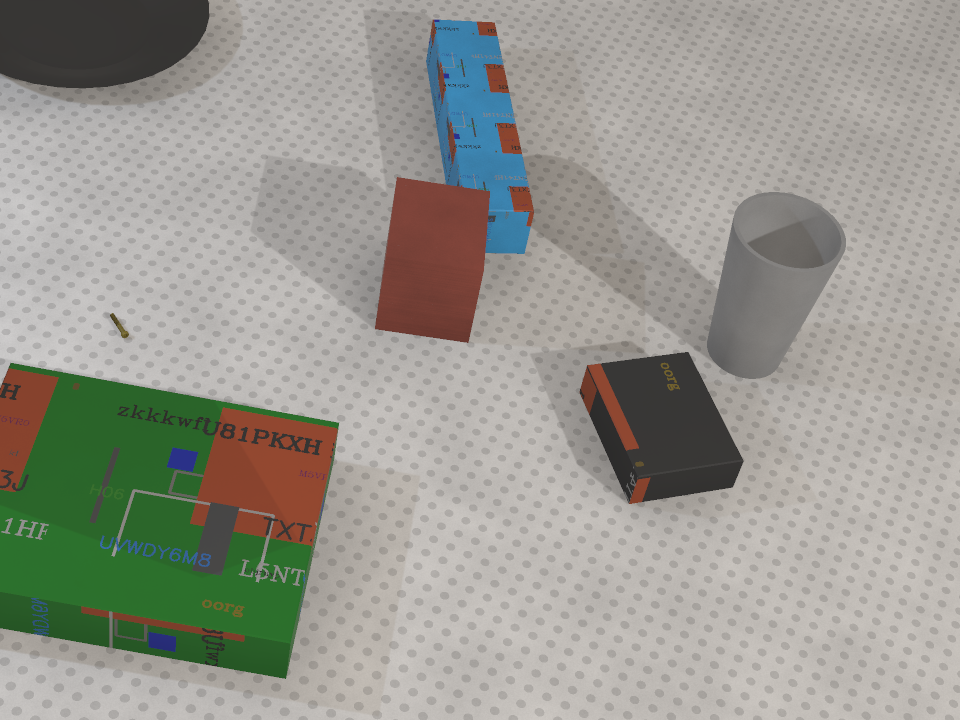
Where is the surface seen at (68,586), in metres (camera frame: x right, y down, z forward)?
(-0.212, 0.117, 0.896)

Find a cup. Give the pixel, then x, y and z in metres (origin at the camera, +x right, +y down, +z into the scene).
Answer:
(767,288), at (0.174, -0.043, 1.052)

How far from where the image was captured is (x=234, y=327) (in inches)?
42.66

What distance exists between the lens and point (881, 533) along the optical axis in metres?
1.05

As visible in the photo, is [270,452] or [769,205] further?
[769,205]

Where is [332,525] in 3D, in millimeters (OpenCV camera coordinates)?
(-84, 95, 992)

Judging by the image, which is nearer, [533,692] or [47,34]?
[533,692]

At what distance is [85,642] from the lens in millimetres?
914

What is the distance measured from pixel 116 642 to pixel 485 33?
557 millimetres

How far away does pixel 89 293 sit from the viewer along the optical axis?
1.08m

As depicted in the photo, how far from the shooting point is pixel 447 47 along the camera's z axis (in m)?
1.24

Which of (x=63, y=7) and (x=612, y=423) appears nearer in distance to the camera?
(x=612, y=423)

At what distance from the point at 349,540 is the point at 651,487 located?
0.18 metres

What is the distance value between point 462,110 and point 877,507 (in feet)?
1.28

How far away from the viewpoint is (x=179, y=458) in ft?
3.16

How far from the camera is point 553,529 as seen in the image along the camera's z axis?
101.4 cm

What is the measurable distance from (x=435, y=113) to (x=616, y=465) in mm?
336

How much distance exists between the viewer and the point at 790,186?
49.58 inches
